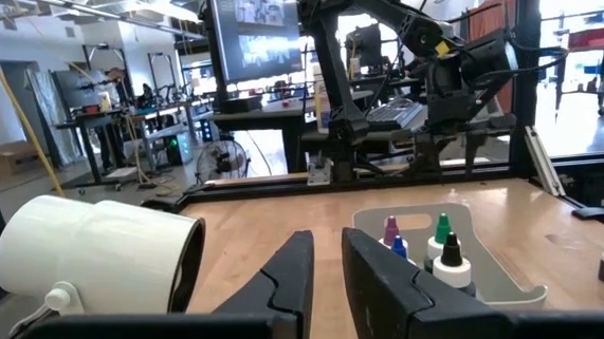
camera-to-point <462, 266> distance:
28.1 cm
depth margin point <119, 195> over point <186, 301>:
316.9 cm
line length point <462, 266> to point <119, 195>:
384.3 cm
